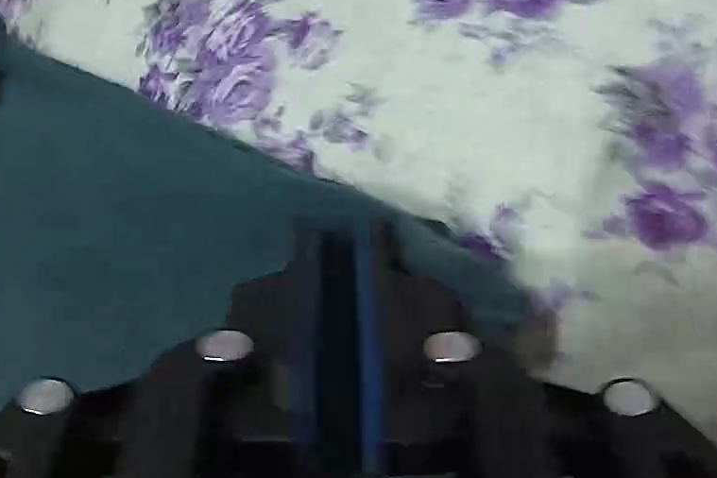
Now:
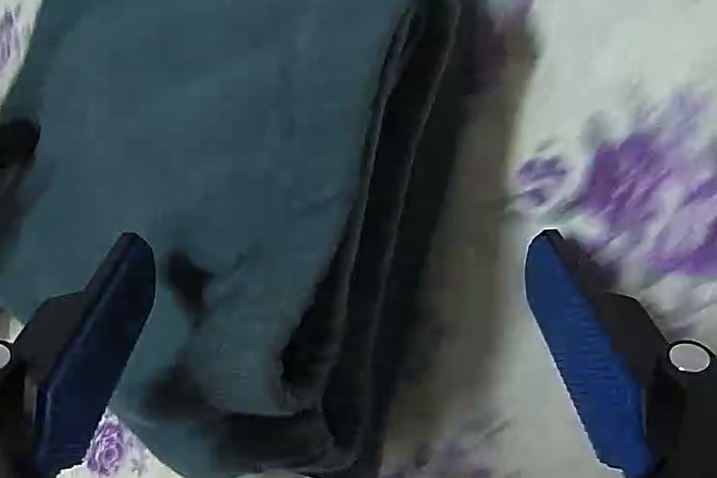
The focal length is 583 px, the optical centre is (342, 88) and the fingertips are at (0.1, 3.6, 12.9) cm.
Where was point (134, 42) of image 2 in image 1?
[64, 158]
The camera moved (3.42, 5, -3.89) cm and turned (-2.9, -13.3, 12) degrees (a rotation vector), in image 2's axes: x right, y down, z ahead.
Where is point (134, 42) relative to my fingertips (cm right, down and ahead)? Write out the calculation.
Same point in image 1: (64, 158)
Lens distortion: too large to triangulate
Estimated depth ≈ 20.8 cm
Right of the camera ≈ -7.8 cm
Down from the camera ≈ -1.7 cm
Offset = (right, down, depth) − fingertips = (-7.8, -1.7, 20.8) − (0.1, 3.6, 12.9) = (-7.9, -5.3, 7.9) cm
Is that point where the fingertips would close? no
